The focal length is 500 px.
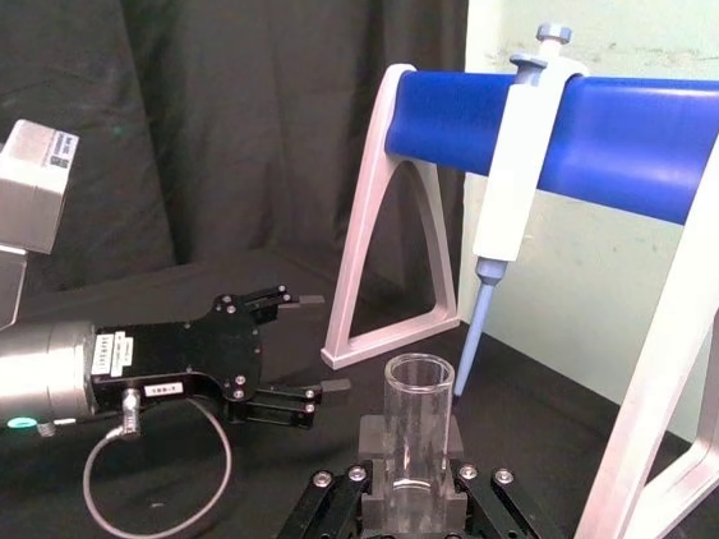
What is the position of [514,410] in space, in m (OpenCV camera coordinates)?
(0.137, 0.125, 0.439)

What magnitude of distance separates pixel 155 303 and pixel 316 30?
428 mm

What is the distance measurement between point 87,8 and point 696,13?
68.2 centimetres

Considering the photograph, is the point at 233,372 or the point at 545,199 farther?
the point at 545,199

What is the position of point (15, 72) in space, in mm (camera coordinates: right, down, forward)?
(-370, -213, 546)

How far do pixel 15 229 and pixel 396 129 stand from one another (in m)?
0.302

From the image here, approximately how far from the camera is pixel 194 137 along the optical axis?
2.241ft

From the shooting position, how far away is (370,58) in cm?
74.8

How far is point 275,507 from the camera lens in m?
0.349

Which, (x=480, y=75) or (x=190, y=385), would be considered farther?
(x=480, y=75)

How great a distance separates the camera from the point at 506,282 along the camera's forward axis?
2.935ft

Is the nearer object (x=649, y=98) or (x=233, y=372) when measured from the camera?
(x=649, y=98)

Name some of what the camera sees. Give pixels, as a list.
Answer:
- clear glass test tube [420, 433]

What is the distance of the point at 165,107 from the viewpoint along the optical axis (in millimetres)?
650

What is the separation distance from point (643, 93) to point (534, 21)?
21.49 inches

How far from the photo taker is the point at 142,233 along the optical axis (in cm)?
67.7

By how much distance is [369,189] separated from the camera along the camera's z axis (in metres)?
0.452

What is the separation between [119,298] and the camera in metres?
0.629
